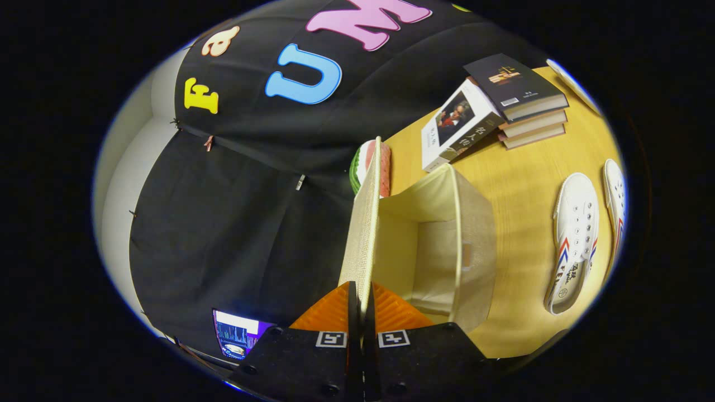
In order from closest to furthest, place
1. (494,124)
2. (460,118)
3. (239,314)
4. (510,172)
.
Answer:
(494,124) < (510,172) < (460,118) < (239,314)

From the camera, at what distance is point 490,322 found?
0.672 ft

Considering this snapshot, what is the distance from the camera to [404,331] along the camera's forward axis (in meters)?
0.067

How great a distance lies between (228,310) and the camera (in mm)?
667

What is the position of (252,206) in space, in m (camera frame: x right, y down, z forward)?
(-0.642, -0.014, 0.933)

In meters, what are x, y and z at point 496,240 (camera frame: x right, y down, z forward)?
(0.254, 0.071, 0.274)

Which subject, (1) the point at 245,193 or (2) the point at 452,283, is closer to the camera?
(2) the point at 452,283

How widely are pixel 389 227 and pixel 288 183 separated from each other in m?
0.902

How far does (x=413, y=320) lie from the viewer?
0.085 m

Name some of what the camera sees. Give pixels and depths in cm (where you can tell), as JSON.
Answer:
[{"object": "lit screen", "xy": [237, 334]}, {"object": "beige fabric storage box", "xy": [475, 245]}, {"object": "wooden table", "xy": [519, 179]}, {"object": "leaning white book", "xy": [458, 125], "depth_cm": 32.0}]

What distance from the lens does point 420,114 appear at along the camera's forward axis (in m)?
0.644

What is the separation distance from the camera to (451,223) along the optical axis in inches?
13.95

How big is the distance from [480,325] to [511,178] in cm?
33.4

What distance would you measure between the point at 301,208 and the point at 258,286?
611 mm

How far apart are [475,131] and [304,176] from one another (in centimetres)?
103.1

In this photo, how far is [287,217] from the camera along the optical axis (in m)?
1.033

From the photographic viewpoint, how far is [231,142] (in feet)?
2.856

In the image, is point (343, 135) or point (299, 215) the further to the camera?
point (299, 215)
